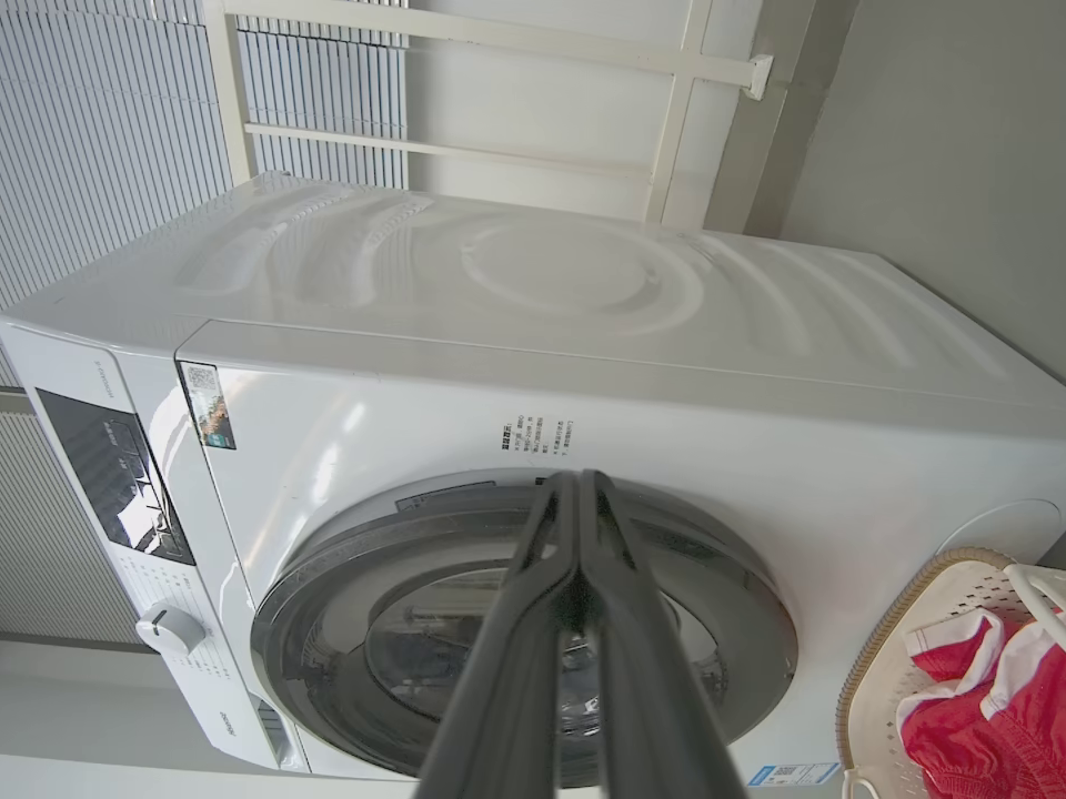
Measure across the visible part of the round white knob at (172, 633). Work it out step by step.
Real span ≈ 5.5 cm
Opposite edges: (148, 611), (191, 650)
Span in the image = √((191 − 148)² + (650 − 611)²) = 58 px
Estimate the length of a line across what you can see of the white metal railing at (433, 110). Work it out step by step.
Real span ≈ 88.9 cm
Opposite edges: (220, 110), (686, 110)
Span in the image = 686 − 220 = 466 px
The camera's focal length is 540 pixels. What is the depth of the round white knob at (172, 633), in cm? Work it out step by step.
Depth = focal length × real span ÷ span in the image = 540 × 5.5 ÷ 58 = 51.2 cm
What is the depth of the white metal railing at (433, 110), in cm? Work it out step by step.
Depth = focal length × real span ÷ span in the image = 540 × 88.9 ÷ 466 = 103.0 cm
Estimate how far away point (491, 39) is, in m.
1.002
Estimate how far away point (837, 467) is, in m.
0.407
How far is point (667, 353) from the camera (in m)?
0.428
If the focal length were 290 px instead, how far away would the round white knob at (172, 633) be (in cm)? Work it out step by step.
Depth = focal length × real span ÷ span in the image = 290 × 5.5 ÷ 58 = 27.5 cm
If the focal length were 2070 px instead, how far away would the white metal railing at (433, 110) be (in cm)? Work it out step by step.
Depth = focal length × real span ÷ span in the image = 2070 × 88.9 ÷ 466 = 394.9 cm
